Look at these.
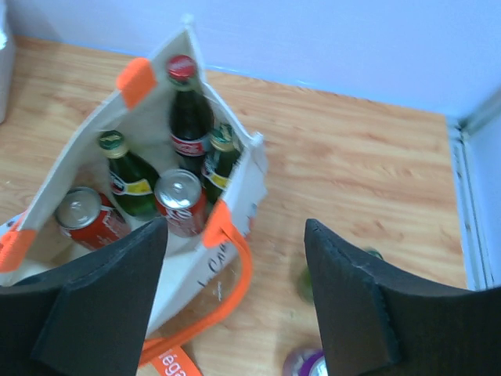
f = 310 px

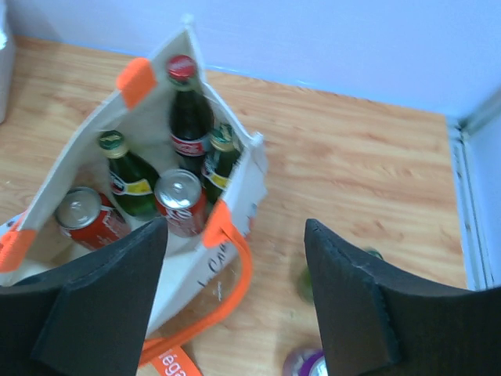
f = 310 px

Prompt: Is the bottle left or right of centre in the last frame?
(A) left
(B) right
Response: (A) left

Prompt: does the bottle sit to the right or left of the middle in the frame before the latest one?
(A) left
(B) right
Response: (A) left

